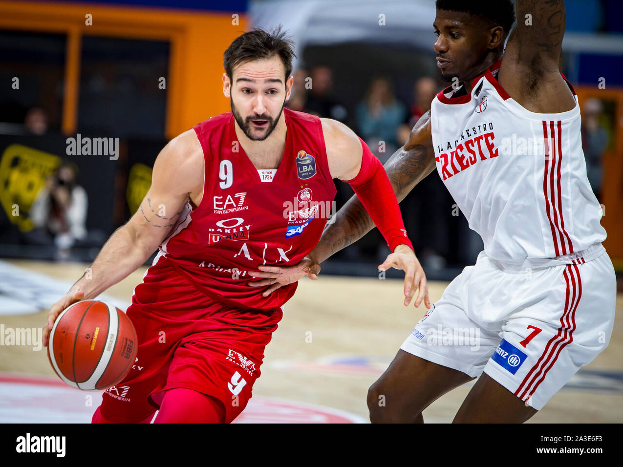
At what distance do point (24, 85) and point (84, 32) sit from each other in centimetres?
152

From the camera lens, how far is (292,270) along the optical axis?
343 cm

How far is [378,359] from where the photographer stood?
636 centimetres

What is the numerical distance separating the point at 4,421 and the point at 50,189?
660 cm

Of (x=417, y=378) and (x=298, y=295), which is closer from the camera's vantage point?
(x=417, y=378)

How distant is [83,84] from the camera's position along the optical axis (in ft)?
45.2

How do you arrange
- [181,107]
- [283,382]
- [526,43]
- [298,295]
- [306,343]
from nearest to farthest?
[526,43], [283,382], [306,343], [298,295], [181,107]

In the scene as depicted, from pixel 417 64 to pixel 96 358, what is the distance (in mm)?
11914

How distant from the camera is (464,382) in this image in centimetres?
328

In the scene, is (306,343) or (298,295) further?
(298,295)

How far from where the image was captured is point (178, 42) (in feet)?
44.9

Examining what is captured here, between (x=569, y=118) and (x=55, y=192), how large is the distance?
27.9 ft

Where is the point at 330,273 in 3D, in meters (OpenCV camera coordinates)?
(0.27, 0.58, 10.54)

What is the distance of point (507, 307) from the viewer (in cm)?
299

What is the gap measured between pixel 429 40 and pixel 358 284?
19.6ft

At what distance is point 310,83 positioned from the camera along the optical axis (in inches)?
424

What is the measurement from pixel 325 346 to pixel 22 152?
5810 mm

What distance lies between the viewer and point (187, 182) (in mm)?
3133

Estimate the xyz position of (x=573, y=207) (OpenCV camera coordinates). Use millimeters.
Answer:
(1057, -103, 2954)

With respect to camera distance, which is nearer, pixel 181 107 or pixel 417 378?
pixel 417 378

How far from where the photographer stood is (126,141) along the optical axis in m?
10.7

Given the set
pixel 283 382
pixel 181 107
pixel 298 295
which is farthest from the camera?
pixel 181 107

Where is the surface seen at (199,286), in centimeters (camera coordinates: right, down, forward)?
(-51, 24, 335)
